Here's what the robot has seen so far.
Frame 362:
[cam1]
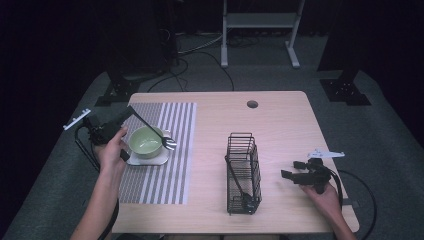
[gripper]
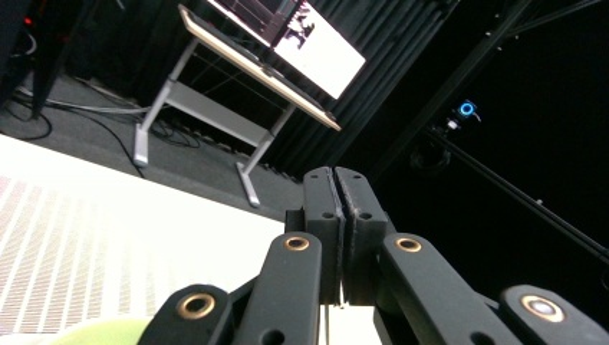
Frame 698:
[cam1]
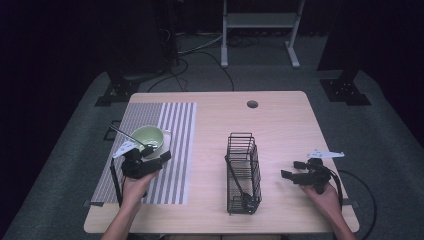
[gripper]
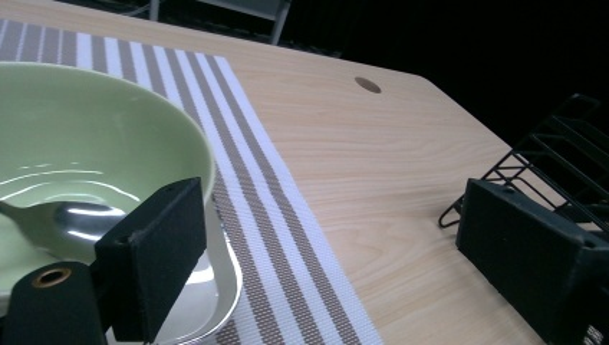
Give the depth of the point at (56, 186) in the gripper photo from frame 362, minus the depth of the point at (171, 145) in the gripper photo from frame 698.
0.16m.
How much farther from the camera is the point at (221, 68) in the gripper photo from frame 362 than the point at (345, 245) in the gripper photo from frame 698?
1.82m.
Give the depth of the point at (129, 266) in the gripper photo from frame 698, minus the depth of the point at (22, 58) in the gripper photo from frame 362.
-1.24m.
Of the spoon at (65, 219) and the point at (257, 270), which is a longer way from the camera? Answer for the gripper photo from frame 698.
The point at (257, 270).
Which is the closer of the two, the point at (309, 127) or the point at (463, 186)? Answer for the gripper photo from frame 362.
The point at (463, 186).
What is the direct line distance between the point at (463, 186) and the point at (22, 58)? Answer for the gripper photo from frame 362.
2.06m.
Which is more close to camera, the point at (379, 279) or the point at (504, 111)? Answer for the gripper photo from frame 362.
The point at (379, 279).
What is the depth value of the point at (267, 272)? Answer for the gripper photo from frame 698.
0.19m.
